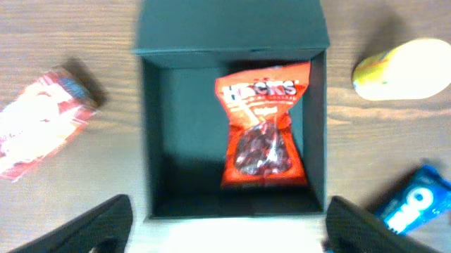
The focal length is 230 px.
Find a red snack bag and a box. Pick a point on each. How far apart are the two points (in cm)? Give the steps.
Red snack bag: pixel (258, 93), depth ≈ 26.6 cm
Box: pixel (208, 39), depth ≈ 23.3 cm
Gap in the image plane ≈ 7.6 cm
Depth gap = 26.6 - 23.3 = 3.3 cm
Total distance = sqrt(gap in the image plane^2 + depth gap^2) = sqrt(7.6^2 + 3.3^2) = 8.3 cm
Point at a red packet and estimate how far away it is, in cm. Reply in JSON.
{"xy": [44, 117], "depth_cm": 27.7}
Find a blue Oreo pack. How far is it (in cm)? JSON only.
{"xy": [421, 201], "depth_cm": 28.0}
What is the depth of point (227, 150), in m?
0.29
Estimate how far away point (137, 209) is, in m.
0.33
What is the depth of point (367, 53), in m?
0.30
